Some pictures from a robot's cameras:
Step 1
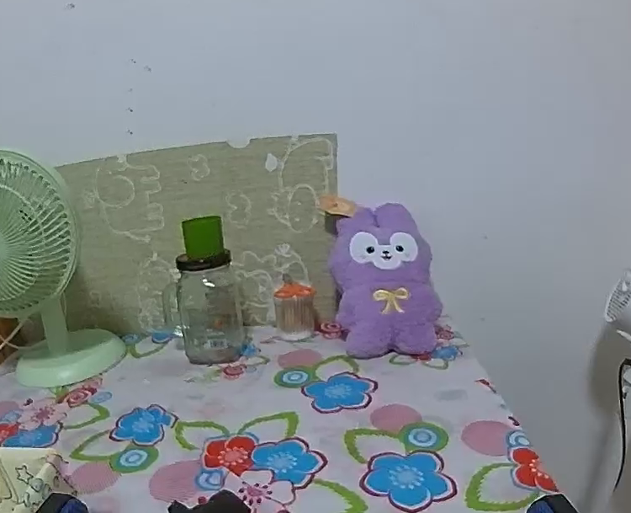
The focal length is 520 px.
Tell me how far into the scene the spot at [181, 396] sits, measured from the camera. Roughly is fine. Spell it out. fifty-eight centimetres
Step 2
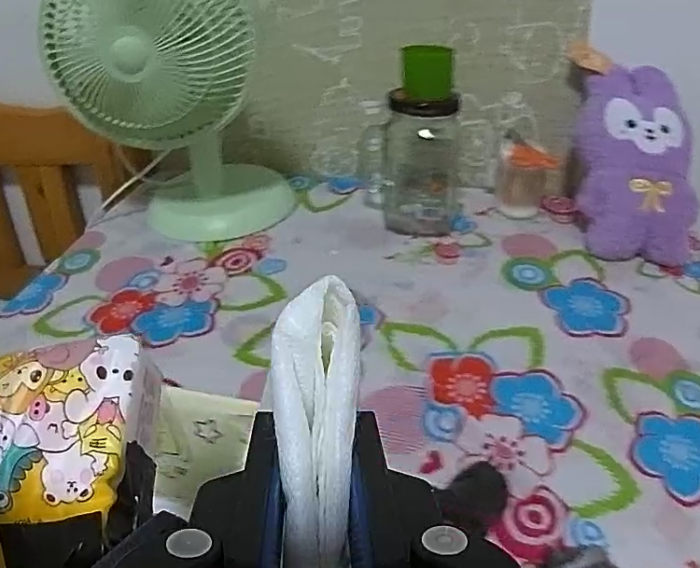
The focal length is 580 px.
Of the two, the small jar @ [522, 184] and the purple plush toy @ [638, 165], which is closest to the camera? the purple plush toy
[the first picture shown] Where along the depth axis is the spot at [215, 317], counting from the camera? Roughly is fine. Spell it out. sixty-six centimetres
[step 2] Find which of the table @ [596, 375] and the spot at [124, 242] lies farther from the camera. the spot at [124, 242]
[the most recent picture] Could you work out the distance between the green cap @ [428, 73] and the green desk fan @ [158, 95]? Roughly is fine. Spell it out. twenty-five centimetres
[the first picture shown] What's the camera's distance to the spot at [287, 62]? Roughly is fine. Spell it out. seventy-two centimetres
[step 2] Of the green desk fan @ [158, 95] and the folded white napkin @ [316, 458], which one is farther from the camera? the green desk fan
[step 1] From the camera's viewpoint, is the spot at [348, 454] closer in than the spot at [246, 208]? yes
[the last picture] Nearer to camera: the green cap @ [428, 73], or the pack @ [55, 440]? the pack
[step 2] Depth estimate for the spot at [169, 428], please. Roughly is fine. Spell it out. twenty-seven centimetres
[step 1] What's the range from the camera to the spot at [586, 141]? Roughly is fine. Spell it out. seventy-four centimetres
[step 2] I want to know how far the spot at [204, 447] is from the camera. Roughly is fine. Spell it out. twenty-seven centimetres
